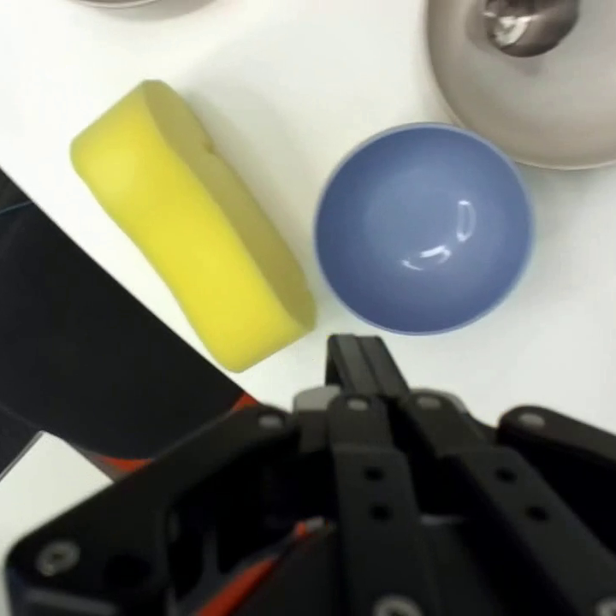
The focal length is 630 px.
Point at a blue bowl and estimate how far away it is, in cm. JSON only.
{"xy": [424, 216], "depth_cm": 50.1}
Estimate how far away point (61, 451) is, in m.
1.070
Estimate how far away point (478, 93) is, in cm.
48.4
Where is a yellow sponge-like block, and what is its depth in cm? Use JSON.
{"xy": [169, 191], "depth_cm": 43.3}
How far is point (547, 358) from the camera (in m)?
0.553
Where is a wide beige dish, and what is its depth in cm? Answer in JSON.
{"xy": [576, 105], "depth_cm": 47.9}
